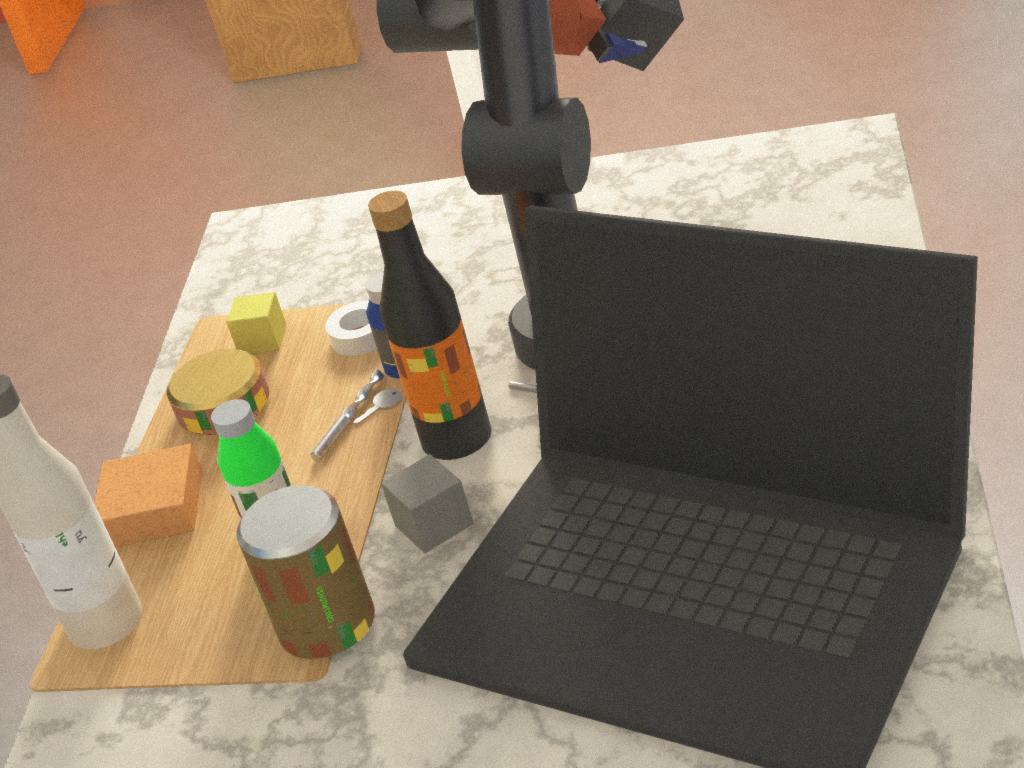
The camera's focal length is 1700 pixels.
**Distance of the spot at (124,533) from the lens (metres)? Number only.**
1.37

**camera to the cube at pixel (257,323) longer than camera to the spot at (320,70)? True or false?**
False.

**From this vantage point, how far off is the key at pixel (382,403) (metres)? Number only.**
1.45

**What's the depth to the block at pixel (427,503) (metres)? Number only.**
1.28

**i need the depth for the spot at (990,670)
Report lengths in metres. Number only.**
1.10

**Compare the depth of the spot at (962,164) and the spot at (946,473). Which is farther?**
spot at (962,164)

